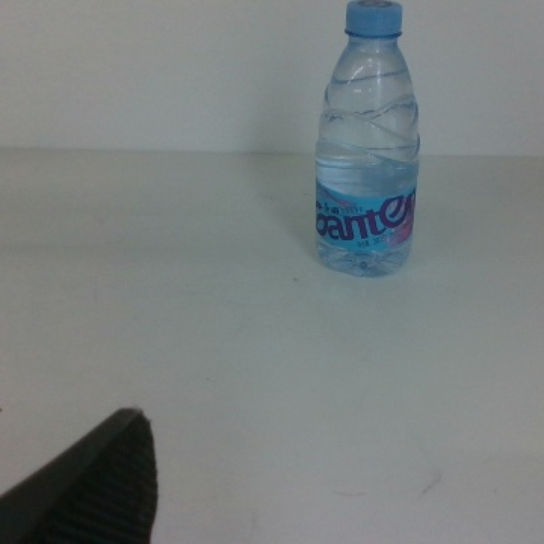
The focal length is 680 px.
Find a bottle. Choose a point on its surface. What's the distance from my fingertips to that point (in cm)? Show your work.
Where the fingertips would meet: pixel (363, 453), depth ≈ 11.9 cm
Bottle: pixel (366, 150), depth ≈ 41.0 cm
Ahead = object depth - fingertip depth = 41.0 - 11.9 = 29.1 cm
Right of the fingertips ≈ 1.8 cm
Down from the fingertips ≈ -10.4 cm
Total distance = sqrt(ahead^2 + right^2 + down^2) = sqrt(29.1^2 + 1.8^2 + (-10.4)^2) = 31.0 cm
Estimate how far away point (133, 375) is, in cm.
37.1
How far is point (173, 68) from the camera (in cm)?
60.8
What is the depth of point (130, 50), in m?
0.601
